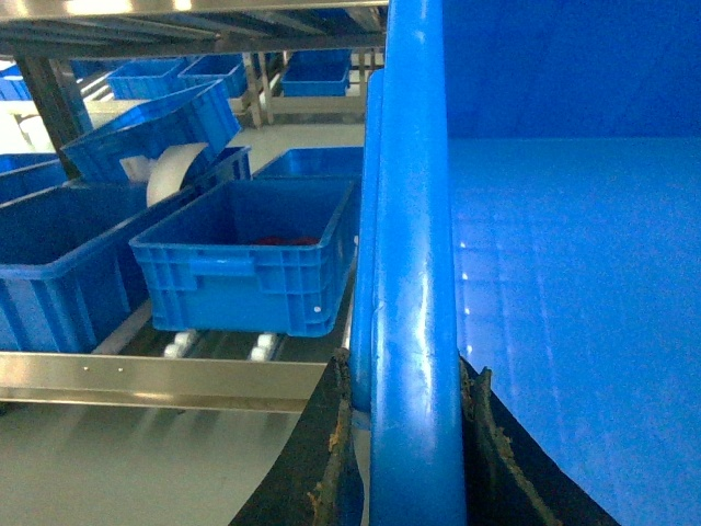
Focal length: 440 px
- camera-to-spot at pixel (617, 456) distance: 8 inches
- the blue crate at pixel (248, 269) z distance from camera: 24 inches
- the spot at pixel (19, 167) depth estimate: 51 inches
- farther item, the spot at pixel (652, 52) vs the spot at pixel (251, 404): the spot at pixel (251, 404)
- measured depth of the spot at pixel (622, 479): 8 inches
